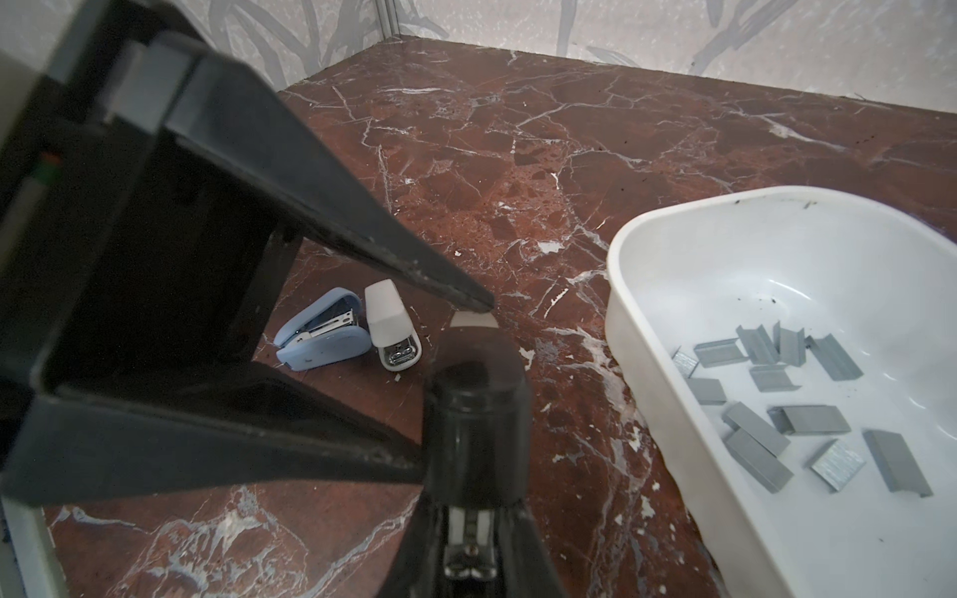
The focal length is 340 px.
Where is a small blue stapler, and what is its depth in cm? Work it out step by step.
Pixel: (324, 337)
Edges: (274, 342), (358, 318)
Span in the image = sqrt((358 - 274)^2 + (342 - 318)^2) = 87 px
Actual span ≈ 5.8 cm
Depth = focal length * actual span / span in the image = 340 * 5.8 / 87 = 22.7 cm
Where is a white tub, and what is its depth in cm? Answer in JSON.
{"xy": [812, 258], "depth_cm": 21.1}
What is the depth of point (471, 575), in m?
0.062
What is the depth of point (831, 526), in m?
0.154
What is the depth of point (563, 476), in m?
0.181
